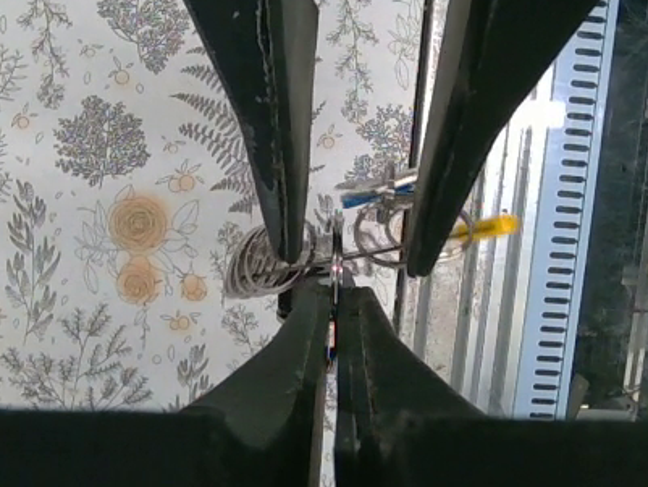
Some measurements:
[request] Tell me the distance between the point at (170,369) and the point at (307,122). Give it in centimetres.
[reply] About 35.6 cm.
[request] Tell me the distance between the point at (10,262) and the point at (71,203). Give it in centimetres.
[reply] About 5.9 cm.
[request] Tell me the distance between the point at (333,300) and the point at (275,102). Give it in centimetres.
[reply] About 4.4 cm.
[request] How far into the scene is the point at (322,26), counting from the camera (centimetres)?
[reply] About 41.7 cm.
